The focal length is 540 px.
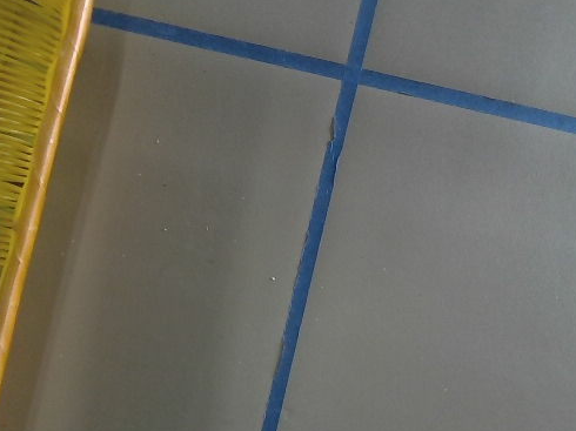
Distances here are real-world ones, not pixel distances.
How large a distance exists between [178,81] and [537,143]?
23.1 centimetres

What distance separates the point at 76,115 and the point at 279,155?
130mm

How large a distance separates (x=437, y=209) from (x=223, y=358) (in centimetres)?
17.1

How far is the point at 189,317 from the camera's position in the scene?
35.8 centimetres

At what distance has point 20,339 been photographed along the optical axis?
0.363 meters

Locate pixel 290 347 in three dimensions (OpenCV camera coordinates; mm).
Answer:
(2, 87, 357)

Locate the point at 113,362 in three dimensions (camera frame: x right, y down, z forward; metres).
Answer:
(-0.115, 0.097, 0.361)

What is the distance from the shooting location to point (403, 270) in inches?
13.79

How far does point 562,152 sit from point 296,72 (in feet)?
0.579

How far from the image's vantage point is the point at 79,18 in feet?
0.940

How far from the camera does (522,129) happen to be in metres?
0.341

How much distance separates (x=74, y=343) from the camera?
1.186 feet

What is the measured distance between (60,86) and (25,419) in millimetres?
225

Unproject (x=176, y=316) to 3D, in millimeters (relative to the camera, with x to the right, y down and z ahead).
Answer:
(-73, 66, 358)

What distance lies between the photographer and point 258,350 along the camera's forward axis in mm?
358

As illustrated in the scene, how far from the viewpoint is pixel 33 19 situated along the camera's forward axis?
1.126 feet

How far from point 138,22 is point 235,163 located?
0.347 ft

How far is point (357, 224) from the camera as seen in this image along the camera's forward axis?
35.0cm
